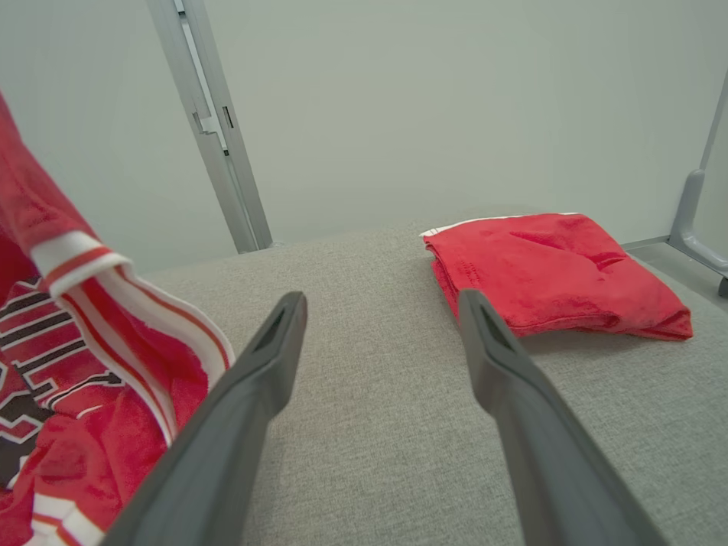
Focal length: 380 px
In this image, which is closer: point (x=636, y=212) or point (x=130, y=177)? point (x=130, y=177)
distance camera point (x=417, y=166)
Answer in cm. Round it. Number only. 74
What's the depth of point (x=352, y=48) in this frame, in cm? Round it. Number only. 62
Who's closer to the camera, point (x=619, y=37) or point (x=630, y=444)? point (x=630, y=444)
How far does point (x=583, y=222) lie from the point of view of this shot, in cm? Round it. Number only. 33
